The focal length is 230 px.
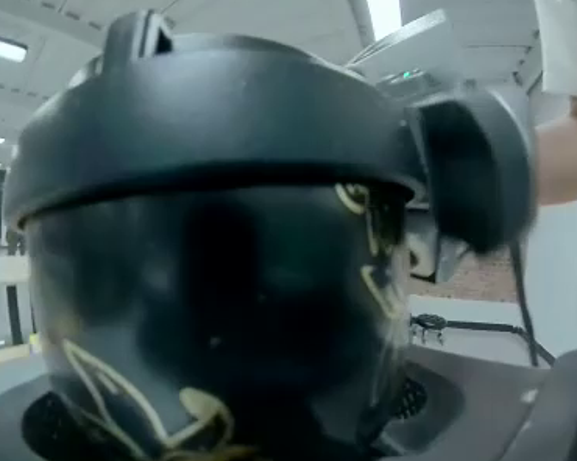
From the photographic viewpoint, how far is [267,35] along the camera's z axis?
1709 millimetres

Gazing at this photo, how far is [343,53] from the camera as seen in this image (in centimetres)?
196.4

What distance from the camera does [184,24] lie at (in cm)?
144.4

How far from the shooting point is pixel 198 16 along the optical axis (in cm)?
139.6

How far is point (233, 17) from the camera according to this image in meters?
1.470

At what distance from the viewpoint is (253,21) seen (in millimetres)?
1535

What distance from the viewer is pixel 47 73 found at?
1.451 meters

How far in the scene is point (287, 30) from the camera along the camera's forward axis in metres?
1.667

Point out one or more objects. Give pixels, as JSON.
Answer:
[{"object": "dark bottle", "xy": [212, 348]}]
